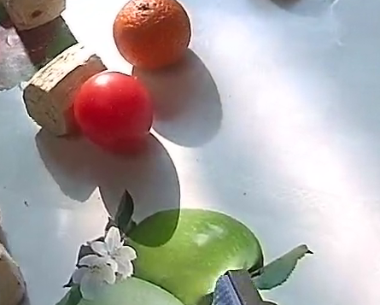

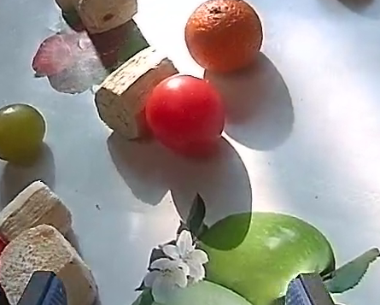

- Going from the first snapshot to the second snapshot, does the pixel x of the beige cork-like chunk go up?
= yes
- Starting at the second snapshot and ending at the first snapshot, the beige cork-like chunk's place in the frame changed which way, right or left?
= left
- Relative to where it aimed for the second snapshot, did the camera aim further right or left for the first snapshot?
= right
